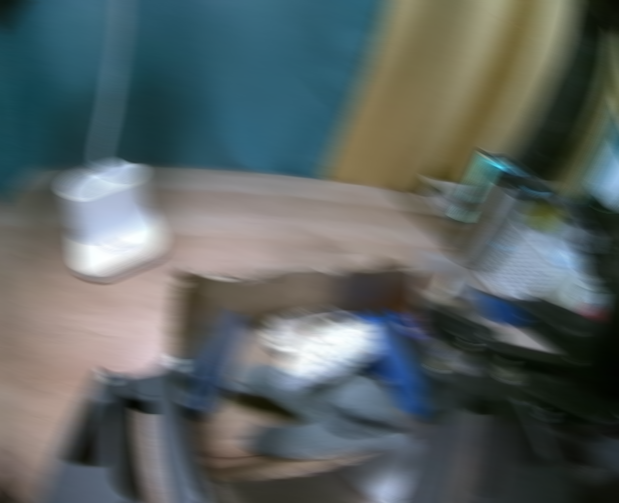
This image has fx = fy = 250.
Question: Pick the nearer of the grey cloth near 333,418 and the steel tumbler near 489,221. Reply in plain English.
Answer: The grey cloth, I think.

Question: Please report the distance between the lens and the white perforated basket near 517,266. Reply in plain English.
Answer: The depth is 0.296m.

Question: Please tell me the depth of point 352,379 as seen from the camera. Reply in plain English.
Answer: Roughly 0.132m from the viewpoint.

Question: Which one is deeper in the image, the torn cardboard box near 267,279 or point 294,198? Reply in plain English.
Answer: Point 294,198 is more distant.

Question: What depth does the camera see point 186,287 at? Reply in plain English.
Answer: Around 0.149m.

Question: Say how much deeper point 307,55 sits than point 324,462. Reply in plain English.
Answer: 0.178m more distance.

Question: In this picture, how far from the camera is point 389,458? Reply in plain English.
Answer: 0.123m or so.

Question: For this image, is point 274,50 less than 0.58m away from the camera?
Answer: Yes

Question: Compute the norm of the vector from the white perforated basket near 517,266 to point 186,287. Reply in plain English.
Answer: About 0.435m.

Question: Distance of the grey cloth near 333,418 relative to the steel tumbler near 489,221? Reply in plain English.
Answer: Best guess: 0.353m.

